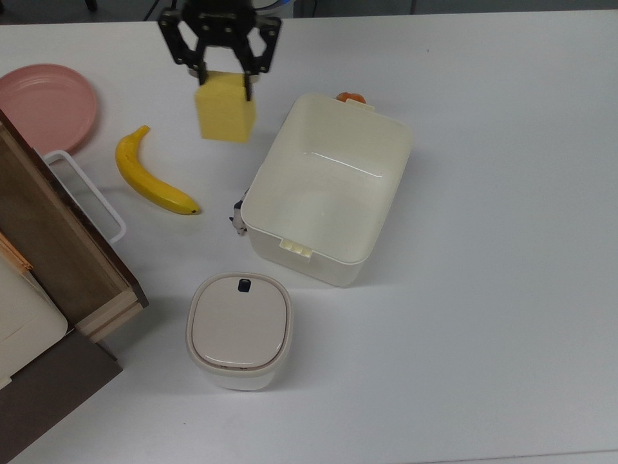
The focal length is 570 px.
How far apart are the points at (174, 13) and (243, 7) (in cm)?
8.6
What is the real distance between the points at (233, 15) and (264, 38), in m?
0.04
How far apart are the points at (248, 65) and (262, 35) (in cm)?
4.2
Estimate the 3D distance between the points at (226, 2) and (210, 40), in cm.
6.8
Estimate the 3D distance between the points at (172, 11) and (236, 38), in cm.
7.9
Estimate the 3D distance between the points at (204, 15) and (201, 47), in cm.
3.7
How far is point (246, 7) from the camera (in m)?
0.62
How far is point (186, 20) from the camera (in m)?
0.64
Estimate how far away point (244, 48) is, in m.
0.67
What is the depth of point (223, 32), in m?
0.64
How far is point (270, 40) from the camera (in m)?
0.65
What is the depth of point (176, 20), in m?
0.65
